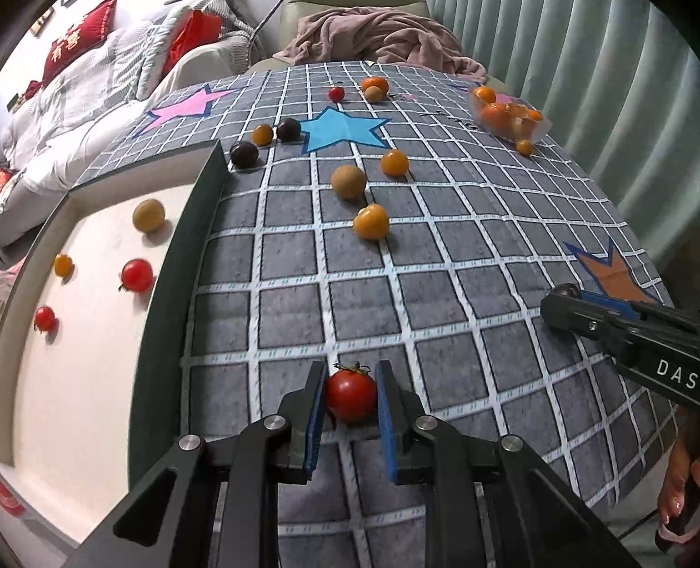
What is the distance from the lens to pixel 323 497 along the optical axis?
93mm

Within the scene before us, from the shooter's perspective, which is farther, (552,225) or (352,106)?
(352,106)

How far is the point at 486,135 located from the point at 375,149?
17.6 cm

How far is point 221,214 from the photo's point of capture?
7.25 inches

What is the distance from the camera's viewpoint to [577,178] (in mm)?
268

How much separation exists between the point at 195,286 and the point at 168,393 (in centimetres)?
6.7

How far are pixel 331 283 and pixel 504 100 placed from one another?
39.4 centimetres

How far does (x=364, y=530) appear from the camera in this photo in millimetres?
84

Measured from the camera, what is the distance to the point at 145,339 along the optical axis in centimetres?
9.7

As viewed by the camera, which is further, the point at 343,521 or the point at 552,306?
the point at 552,306

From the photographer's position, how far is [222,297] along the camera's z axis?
14.8cm

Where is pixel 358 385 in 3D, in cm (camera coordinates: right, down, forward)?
(0.3, 4.0, 10.5)

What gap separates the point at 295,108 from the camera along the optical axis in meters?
0.31

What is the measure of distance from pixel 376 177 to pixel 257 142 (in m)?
0.13

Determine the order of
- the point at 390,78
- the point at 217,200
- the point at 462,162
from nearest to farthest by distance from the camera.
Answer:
1. the point at 217,200
2. the point at 462,162
3. the point at 390,78

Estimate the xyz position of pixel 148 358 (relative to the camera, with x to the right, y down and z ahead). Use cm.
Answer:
(-8.8, 3.2, 9.6)

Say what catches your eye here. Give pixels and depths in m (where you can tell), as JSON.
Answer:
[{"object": "red cherry tomato", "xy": [351, 394], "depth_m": 0.103}, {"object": "pink blanket", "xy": [385, 36]}]

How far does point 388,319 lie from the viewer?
0.472 ft
